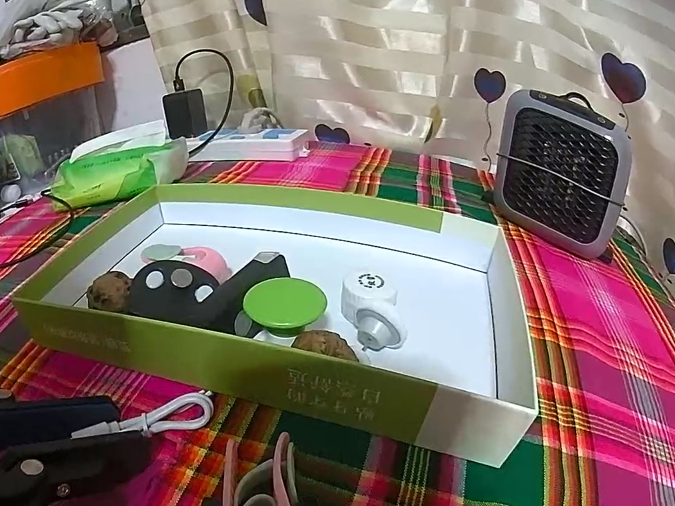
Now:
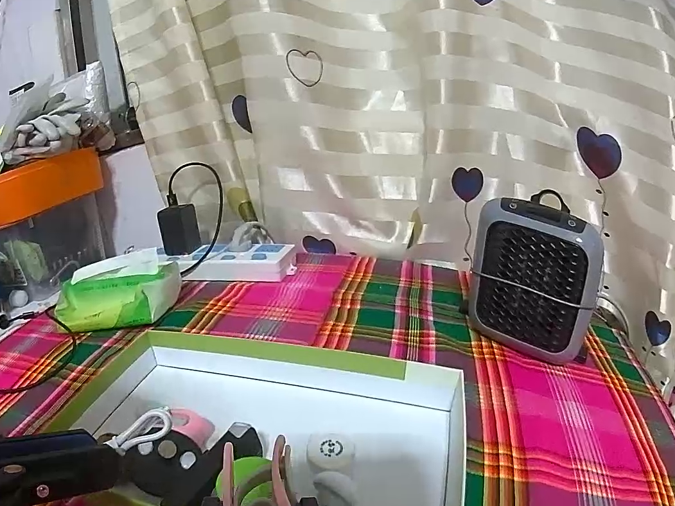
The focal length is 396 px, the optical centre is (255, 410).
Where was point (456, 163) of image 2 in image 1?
[479, 63]
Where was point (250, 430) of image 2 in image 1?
[278, 257]
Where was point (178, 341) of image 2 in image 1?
[189, 194]
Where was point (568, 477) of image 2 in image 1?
[610, 354]
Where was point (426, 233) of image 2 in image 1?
[445, 128]
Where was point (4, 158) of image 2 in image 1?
[0, 53]
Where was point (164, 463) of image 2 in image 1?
[176, 296]
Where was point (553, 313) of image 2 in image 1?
[582, 203]
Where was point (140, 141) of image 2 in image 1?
[145, 35]
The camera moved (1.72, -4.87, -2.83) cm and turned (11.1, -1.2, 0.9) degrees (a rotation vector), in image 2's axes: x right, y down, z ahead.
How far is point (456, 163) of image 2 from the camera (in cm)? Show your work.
Same point in image 1: (479, 63)
Lens distortion: too large to triangulate
Estimated depth: about 34.7 cm
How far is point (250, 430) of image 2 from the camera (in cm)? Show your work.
Same point in image 1: (278, 257)
Lens distortion: too large to triangulate
Estimated depth: about 21.9 cm
